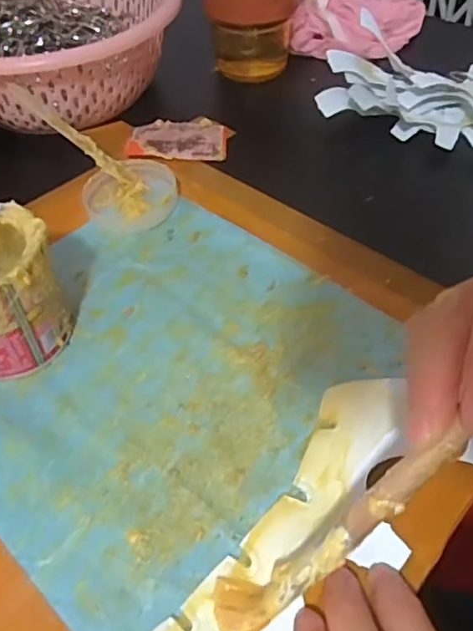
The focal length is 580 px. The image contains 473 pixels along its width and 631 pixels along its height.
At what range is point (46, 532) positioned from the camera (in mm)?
266

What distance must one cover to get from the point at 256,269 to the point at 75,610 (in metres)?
0.21

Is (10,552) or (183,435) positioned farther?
(183,435)

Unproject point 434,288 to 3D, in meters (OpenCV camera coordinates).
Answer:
(0.119, -0.017, 0.356)

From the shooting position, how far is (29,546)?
263mm

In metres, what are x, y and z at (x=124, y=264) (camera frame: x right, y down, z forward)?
(-0.073, -0.033, 0.372)

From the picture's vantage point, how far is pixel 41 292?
0.967ft

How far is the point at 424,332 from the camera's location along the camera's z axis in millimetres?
213

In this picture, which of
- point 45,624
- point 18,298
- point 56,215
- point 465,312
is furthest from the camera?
point 56,215

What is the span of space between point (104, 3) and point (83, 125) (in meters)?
0.17

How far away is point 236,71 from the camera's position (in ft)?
1.72

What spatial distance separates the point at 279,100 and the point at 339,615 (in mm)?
407

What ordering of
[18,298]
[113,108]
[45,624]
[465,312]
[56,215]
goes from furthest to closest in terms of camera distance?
[113,108] > [56,215] > [18,298] > [45,624] > [465,312]

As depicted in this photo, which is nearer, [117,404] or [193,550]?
[193,550]

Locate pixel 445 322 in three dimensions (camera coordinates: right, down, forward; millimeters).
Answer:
(73, 2, 207)

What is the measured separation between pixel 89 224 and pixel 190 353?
12.9 centimetres

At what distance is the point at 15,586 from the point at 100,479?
54mm

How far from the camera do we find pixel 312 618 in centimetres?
23.8

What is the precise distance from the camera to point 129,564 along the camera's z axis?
258 millimetres

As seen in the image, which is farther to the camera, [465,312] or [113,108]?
[113,108]

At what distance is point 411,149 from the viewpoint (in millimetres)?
452

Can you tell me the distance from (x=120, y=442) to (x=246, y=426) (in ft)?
0.21

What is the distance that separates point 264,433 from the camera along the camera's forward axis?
0.30m
